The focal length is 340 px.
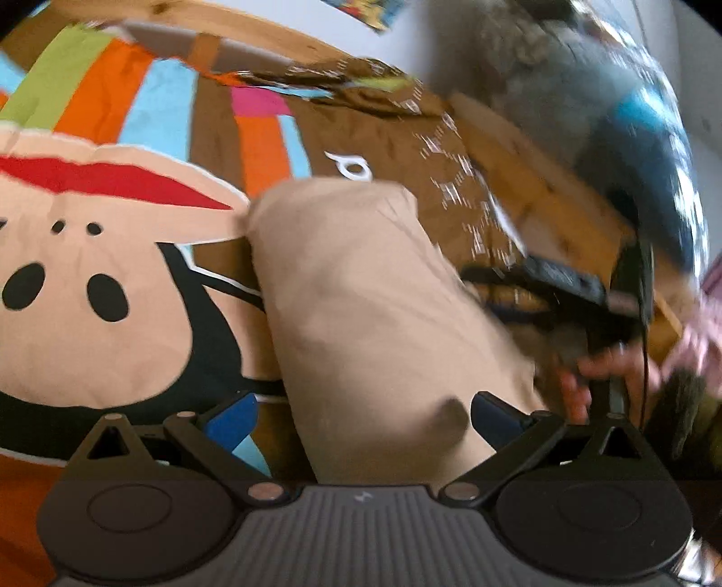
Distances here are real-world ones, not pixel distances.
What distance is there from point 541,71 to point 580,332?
50.1 centimetres

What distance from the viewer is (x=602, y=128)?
0.392 m

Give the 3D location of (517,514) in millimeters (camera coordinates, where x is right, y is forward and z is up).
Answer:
(28, 48, -37)

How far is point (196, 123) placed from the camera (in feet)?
1.096

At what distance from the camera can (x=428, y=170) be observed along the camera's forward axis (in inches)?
19.80

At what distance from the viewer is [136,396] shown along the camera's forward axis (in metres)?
0.148

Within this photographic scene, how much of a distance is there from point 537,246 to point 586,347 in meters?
0.384

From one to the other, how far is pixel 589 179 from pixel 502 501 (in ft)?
1.989

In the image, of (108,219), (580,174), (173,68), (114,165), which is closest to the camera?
(108,219)

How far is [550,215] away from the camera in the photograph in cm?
53.0

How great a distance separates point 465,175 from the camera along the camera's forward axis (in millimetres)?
520

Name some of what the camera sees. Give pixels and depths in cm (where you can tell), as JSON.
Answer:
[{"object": "beige garment", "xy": [361, 294]}, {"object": "colourful cartoon bedspread", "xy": [113, 280], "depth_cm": 18.0}]

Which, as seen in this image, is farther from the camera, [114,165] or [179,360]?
[114,165]

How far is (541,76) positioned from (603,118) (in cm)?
13.9

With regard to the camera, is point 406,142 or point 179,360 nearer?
point 179,360

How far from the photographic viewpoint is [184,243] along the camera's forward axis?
0.240 m

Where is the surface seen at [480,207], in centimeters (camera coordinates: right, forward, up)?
(18.9, 51.0, 17.2)

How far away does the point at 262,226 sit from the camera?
0.250 m
